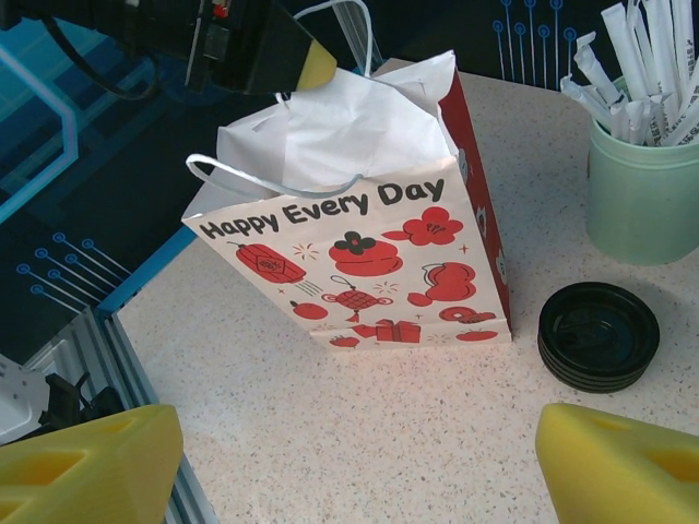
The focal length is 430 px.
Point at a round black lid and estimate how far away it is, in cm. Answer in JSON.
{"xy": [597, 330], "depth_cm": 37.3}
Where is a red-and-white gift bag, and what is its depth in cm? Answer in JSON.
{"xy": [384, 257], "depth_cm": 33.0}
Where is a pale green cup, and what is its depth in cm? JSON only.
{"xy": [641, 188], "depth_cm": 35.3}
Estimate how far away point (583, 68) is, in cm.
34.5
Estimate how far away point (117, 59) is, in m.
0.63
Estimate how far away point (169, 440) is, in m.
0.09
